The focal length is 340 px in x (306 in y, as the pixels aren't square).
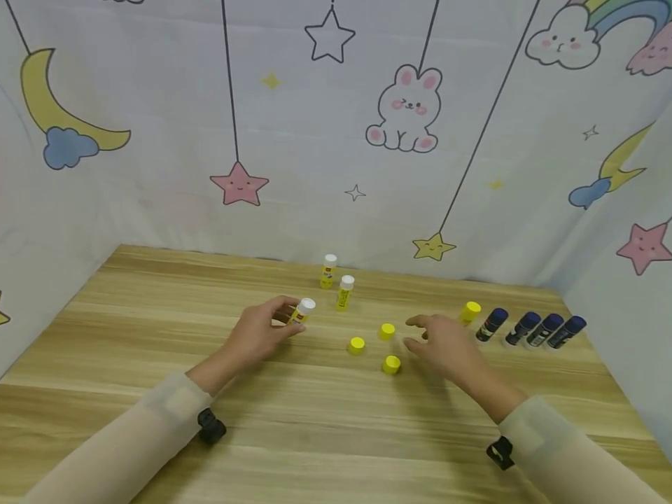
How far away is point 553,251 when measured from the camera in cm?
73.1

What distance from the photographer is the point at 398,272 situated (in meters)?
0.782

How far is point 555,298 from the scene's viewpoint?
2.584 ft

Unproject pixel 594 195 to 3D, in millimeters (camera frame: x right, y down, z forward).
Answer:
(483, -118, 655)

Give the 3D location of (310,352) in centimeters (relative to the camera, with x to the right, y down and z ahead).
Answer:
(-4.4, 19.2, 59.0)

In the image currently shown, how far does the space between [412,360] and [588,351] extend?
1.202ft

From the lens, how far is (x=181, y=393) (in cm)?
39.1

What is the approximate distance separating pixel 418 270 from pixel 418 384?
0.941 ft

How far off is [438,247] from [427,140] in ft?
0.832

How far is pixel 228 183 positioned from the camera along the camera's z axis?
2.084 feet

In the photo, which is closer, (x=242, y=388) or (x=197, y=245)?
(x=242, y=388)

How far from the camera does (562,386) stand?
0.611 m

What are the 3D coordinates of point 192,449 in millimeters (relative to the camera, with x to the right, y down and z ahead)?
(-188, 289, 446)

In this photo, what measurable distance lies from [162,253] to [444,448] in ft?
2.168

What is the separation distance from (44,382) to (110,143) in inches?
17.30

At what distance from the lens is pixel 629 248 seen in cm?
62.7

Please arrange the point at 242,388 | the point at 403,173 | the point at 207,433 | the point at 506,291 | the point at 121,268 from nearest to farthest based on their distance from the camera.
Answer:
the point at 207,433, the point at 242,388, the point at 403,173, the point at 121,268, the point at 506,291

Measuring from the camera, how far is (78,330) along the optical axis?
56.8 centimetres

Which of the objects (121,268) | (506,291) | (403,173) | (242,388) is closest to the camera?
(242,388)

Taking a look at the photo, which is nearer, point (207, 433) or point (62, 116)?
point (207, 433)

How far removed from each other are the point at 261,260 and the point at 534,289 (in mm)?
628

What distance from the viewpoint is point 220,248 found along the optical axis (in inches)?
29.45

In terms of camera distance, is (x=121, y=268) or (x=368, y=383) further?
(x=121, y=268)
